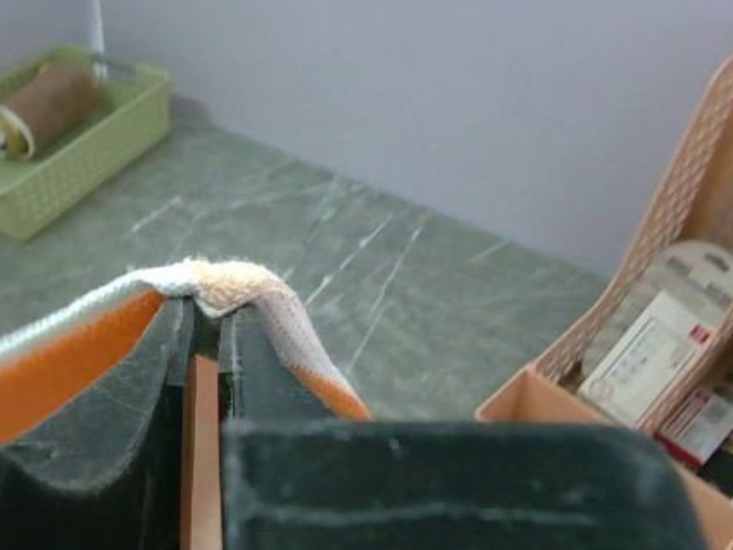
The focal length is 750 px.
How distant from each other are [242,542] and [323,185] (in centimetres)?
86.6

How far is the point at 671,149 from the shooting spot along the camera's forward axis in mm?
702

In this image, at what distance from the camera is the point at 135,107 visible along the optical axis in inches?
34.11

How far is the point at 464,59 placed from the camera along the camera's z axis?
752mm

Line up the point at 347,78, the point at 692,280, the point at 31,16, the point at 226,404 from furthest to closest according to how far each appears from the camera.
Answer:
the point at 31,16
the point at 347,78
the point at 692,280
the point at 226,404

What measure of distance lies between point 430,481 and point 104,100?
103.8 cm

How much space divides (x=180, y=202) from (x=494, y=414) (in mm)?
454

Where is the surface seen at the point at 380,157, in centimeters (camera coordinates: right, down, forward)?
(1.3, -13.6, 87.3)

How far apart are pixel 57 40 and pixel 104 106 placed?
11.3 centimetres

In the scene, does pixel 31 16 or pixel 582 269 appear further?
pixel 31 16

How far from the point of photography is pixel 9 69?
910mm

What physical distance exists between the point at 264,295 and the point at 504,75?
0.650m

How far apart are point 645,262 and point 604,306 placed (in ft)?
0.201

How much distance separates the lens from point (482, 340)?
726 mm

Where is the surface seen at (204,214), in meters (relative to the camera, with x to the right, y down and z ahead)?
(-0.186, -0.069, 0.837)

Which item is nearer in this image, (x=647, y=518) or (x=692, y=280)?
(x=647, y=518)

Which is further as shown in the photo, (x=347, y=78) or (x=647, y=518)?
(x=347, y=78)

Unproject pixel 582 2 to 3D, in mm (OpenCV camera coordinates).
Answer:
(183, -237, 667)

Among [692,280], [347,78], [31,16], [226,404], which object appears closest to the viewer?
[226,404]

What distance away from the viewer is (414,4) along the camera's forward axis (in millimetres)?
745

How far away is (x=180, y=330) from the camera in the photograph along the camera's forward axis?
0.384 feet

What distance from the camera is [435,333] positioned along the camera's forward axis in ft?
2.392

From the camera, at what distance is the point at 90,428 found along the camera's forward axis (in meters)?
0.079
